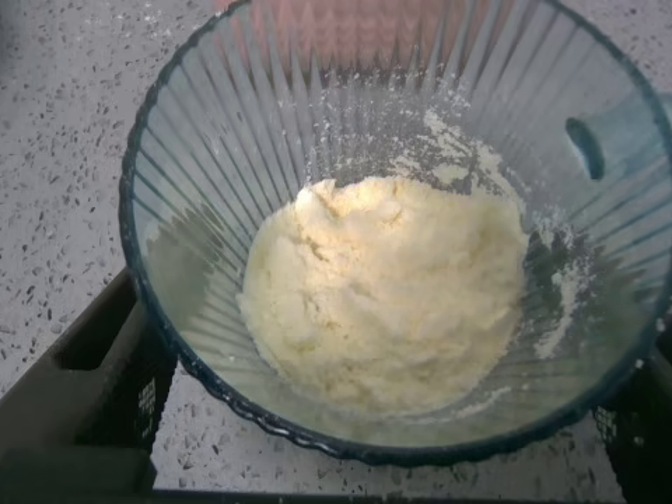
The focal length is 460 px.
**Question:** Tell me the distance between the camera and pixel (38,118).
**Answer:** That's 20.4 centimeters.

**Question:** Say which is more distant from the camera: pixel (13,109) or pixel (592,459).
**Answer:** That's pixel (13,109).

**Question:** Could you tell me how far apart pixel (262,455) and pixel (592,459) really are?
**Answer:** Roughly 11.3 centimeters in a straight line.

